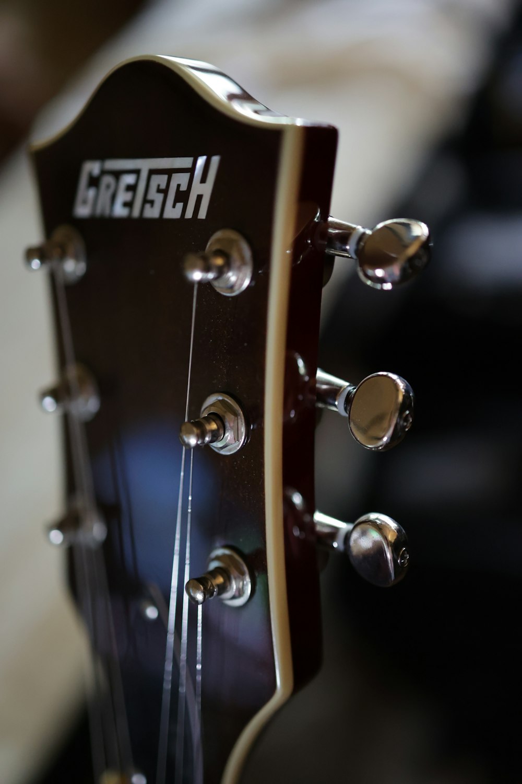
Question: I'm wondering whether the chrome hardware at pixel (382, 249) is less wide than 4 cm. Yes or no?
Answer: Yes

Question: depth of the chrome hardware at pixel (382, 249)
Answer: 27.0 cm

